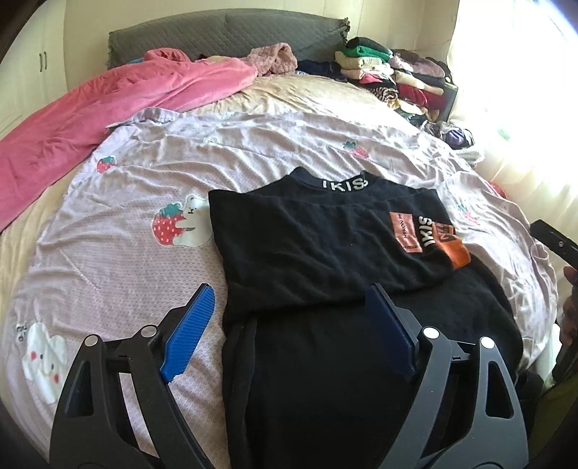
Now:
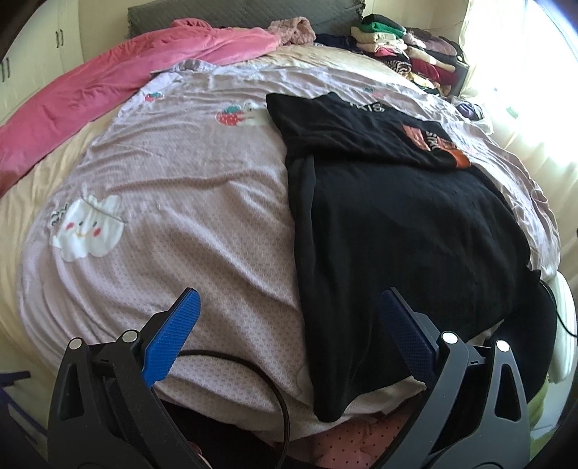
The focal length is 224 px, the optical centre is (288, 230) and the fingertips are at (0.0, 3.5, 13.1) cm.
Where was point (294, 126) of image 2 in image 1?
[237, 257]
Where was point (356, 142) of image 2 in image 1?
[318, 283]
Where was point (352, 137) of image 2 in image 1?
[314, 274]
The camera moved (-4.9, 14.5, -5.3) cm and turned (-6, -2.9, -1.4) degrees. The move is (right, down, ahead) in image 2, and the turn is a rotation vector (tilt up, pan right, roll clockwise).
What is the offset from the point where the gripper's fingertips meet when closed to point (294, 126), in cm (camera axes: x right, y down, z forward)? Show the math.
In image 1: (237, 257)
Lens distortion: too large to triangulate
Estimated depth ≈ 28.3 cm
Right of the camera ≈ 0.7 cm
Down from the camera ≈ -14.4 cm
From the fingertips = (right, down, depth) − fingertips = (0.7, -14.4, 28.3) − (0.0, 3.5, 13.1) = (0.7, -17.9, 15.2) cm
Is that point where the fingertips would close? no
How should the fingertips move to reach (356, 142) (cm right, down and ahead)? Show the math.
In image 1: (318, 283)
Lens distortion: too large to triangulate
Estimated depth ≈ 26.6 cm
Right of the camera ≈ 8.8 cm
Down from the camera ≈ -11.5 cm
From the fingertips = (right, down, depth) − fingertips = (8.8, -11.5, 26.6) − (0.0, 3.5, 13.1) = (8.8, -15.0, 13.5) cm
Is that point where the fingertips would close? no
